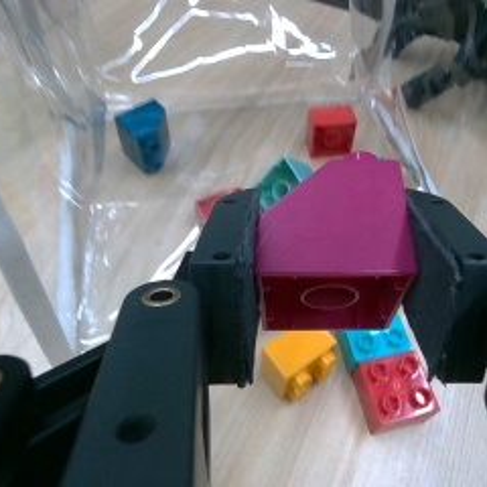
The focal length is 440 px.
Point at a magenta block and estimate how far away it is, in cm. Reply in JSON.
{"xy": [335, 256], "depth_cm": 10.2}
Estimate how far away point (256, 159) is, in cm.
32.3
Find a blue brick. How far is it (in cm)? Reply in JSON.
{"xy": [143, 122], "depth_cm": 28.4}
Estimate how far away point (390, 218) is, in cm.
10.8
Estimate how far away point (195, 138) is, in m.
0.33
